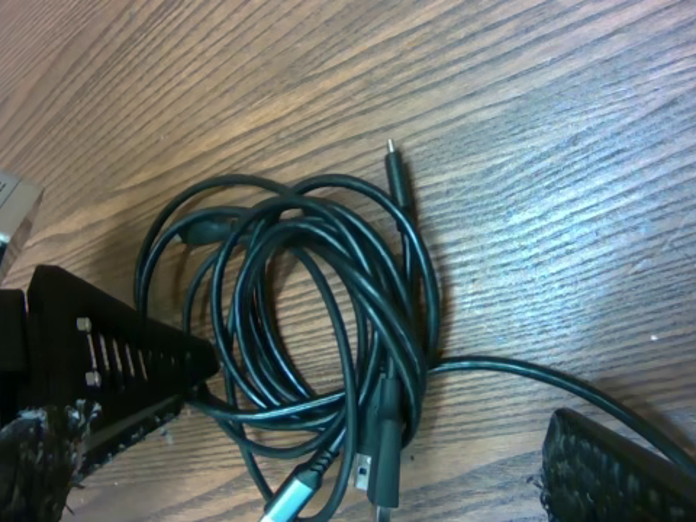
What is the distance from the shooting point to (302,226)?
0.19 m

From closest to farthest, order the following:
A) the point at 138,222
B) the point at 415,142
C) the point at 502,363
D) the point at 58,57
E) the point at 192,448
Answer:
the point at 502,363 → the point at 415,142 → the point at 192,448 → the point at 138,222 → the point at 58,57

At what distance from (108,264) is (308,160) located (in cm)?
14.2

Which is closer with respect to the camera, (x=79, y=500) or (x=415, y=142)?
(x=415, y=142)

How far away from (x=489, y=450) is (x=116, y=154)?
248mm

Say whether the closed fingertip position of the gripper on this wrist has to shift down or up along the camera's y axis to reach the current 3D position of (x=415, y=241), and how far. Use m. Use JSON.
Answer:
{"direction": "up", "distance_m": 0.042}

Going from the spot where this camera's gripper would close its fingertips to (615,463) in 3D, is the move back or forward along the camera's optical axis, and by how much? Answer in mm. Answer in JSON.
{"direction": "back", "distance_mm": 17}

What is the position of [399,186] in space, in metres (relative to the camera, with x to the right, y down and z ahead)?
(0.020, -0.029, 0.184)

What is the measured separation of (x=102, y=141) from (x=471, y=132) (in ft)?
0.72

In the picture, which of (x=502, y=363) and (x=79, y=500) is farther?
(x=79, y=500)

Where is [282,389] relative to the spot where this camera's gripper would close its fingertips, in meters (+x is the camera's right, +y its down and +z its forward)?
(-0.021, 0.019, 0.101)

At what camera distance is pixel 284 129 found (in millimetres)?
216

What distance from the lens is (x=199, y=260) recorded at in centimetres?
23.3

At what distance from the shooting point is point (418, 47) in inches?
7.48

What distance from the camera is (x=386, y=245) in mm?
177

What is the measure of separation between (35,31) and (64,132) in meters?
0.10

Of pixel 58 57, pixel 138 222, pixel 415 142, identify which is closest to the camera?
pixel 415 142

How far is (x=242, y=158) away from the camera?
8.90 inches

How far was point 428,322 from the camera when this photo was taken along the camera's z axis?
176 millimetres

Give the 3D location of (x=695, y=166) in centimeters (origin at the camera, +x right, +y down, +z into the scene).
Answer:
(10.5, -2.9, 14.8)

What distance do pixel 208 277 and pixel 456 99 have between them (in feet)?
0.46

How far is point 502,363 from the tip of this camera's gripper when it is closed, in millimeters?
93

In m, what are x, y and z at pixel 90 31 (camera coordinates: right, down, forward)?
(-0.166, -0.149, 0.291)

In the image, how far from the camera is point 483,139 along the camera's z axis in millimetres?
176

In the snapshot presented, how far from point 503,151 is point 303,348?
0.11m

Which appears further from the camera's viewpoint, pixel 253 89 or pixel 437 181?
pixel 253 89

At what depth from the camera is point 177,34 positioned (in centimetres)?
25.4
